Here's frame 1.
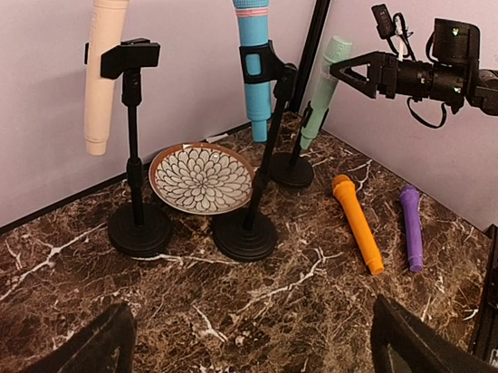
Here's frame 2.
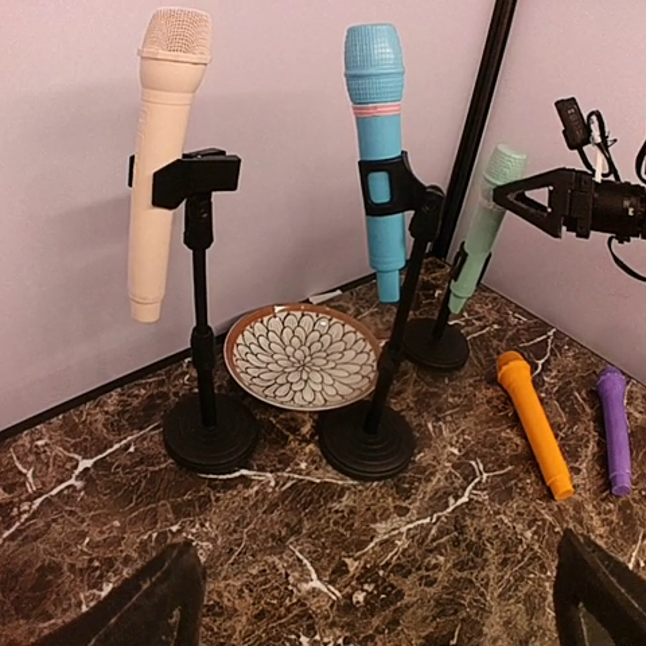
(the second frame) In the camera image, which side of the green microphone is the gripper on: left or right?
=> left
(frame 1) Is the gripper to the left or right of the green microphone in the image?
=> left
